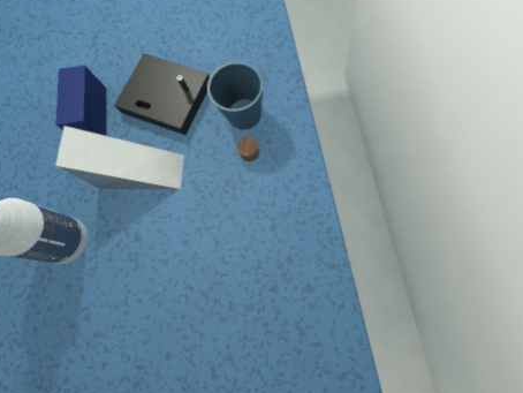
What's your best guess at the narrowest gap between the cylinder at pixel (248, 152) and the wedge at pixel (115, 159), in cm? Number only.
7.8
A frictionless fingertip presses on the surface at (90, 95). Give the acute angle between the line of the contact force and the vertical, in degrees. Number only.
90
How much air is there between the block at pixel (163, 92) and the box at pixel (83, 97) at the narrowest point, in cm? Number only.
2.1
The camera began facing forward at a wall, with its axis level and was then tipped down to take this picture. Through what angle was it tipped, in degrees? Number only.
75
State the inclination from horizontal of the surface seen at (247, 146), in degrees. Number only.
0
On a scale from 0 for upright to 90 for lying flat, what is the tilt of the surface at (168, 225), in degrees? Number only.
90
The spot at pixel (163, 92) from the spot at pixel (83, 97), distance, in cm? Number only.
10.0
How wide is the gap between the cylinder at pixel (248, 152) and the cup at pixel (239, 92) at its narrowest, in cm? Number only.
1.8
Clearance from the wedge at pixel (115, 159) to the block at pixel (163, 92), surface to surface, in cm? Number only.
2.9
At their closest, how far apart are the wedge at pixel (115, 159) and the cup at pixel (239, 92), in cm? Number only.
7.8
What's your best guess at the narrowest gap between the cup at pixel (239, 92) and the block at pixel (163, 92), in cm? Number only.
3.8
